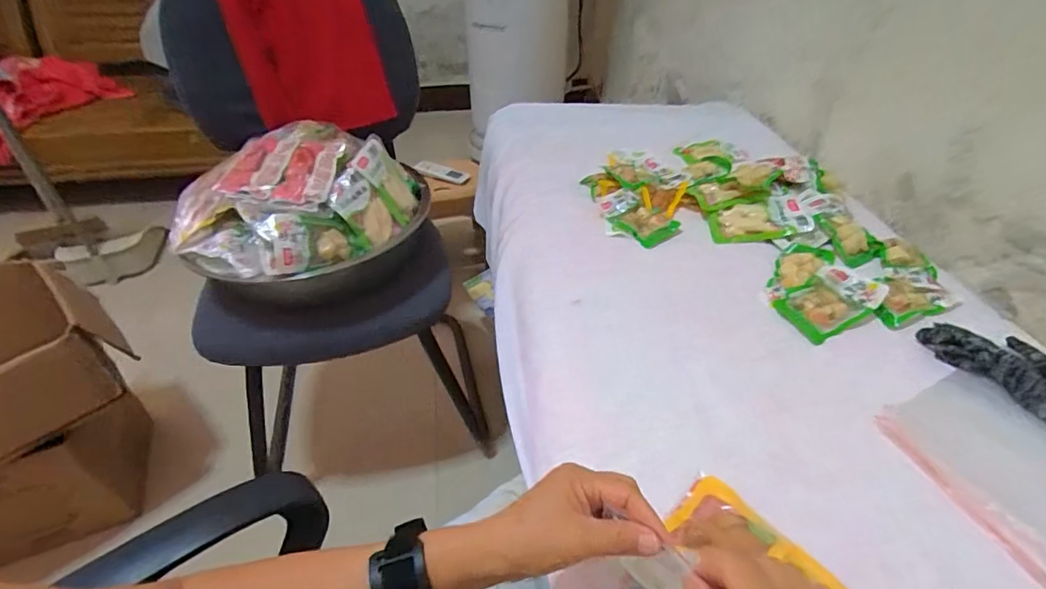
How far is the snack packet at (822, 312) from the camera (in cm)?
62.9
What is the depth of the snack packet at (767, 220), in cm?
76.3
